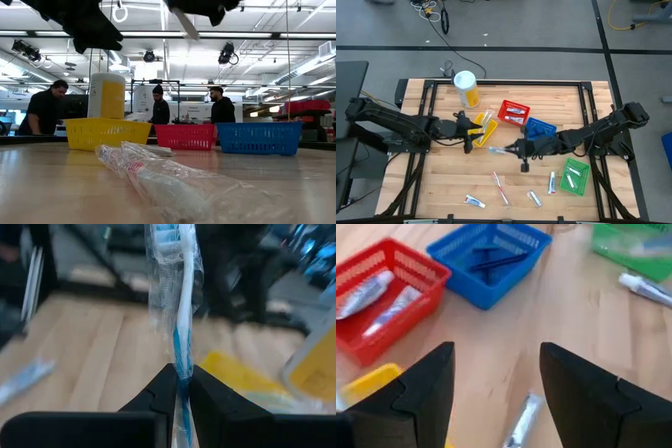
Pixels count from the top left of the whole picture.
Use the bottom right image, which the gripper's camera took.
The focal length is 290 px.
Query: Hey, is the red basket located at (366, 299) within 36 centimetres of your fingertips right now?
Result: Yes.
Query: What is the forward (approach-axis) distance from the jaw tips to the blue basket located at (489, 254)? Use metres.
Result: 0.357 metres.
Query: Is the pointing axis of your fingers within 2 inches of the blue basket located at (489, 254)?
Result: Yes.
